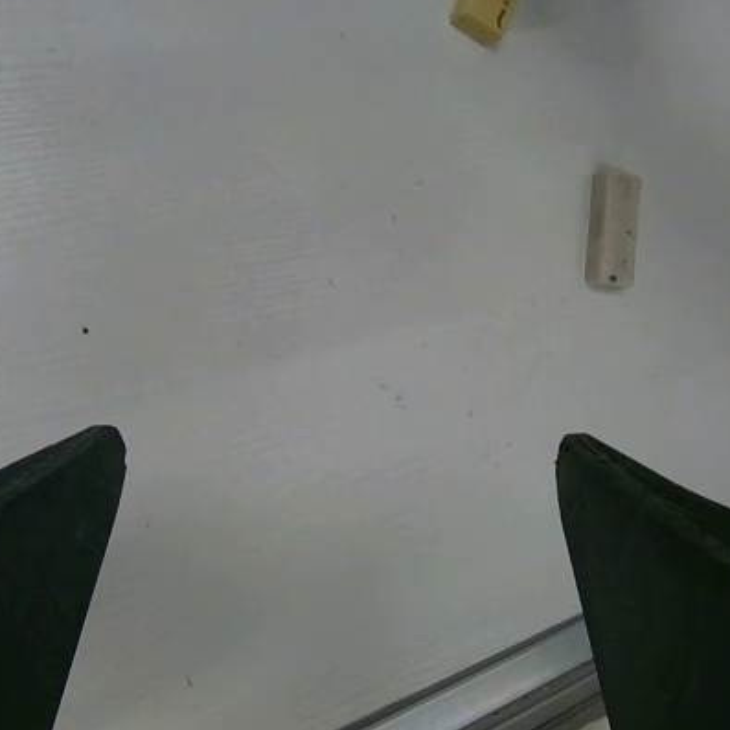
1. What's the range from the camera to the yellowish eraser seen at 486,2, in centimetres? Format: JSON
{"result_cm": 30}
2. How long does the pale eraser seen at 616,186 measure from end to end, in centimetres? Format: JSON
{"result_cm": 6}
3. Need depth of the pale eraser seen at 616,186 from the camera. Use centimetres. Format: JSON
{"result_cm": 33}
